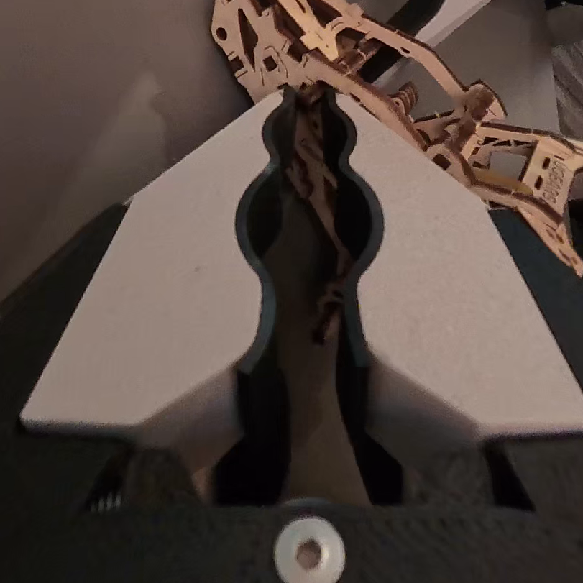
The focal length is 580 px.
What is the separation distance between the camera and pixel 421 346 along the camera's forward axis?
75mm

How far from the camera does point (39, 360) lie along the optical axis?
7.5cm

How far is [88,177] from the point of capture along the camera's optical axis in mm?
123

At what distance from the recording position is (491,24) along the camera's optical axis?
0.968 ft

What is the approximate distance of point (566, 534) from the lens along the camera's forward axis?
5.7 cm

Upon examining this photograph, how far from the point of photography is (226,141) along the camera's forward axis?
108mm

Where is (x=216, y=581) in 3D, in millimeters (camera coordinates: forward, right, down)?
(55, -6, 22)

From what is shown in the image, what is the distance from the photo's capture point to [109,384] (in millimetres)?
73

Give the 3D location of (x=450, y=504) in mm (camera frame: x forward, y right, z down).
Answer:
(62, 16, 19)

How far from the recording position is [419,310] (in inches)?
3.09

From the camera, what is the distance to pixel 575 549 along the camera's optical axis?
56 millimetres
